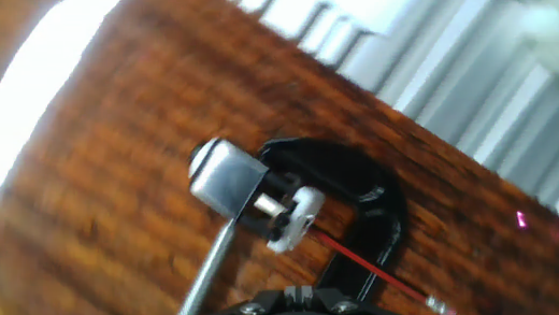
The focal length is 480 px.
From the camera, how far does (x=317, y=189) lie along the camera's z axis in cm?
40.1

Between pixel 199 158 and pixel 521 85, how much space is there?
268mm

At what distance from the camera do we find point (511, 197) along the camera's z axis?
394 mm

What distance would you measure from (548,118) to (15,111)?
0.451 metres

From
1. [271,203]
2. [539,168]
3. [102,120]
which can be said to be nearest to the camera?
[271,203]

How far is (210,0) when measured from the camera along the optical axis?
1.366 feet

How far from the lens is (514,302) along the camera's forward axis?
39.6 centimetres

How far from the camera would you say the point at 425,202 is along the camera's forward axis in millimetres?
401

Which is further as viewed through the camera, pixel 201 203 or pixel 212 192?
pixel 201 203

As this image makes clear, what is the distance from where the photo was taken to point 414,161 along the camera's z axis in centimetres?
40.1

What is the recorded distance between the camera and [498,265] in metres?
0.396

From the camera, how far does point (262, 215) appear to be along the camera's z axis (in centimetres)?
33.3

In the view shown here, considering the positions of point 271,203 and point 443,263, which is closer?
point 271,203

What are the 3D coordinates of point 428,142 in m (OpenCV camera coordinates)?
(0.124, -0.013, 0.400)

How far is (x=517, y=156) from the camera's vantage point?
1.293 ft

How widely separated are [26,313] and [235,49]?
0.955 ft

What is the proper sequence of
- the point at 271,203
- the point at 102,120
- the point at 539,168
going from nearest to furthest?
the point at 271,203 → the point at 539,168 → the point at 102,120

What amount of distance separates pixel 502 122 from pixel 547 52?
0.212 feet

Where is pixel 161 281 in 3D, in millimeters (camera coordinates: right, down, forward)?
(-101, 106, 424)

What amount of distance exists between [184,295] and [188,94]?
0.564 feet

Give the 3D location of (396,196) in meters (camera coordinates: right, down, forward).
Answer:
(0.095, 0.032, 0.392)

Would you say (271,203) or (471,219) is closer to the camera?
(271,203)
